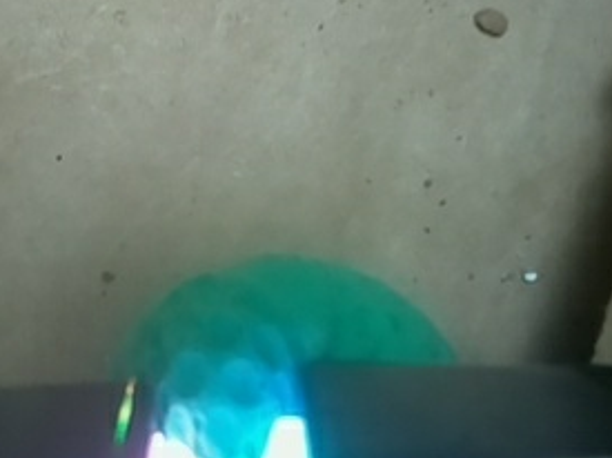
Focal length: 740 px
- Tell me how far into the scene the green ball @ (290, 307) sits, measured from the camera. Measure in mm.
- The green ball @ (290, 307) sits about 78 mm away.
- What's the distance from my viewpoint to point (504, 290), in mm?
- The camera is 85 mm from point (504, 290).
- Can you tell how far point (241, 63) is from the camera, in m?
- The depth is 0.075 m.
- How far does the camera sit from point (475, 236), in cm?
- Point (475, 236) sits about 8.4 cm away.
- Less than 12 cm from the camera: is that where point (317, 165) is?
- Yep.
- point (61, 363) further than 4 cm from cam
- Yep.
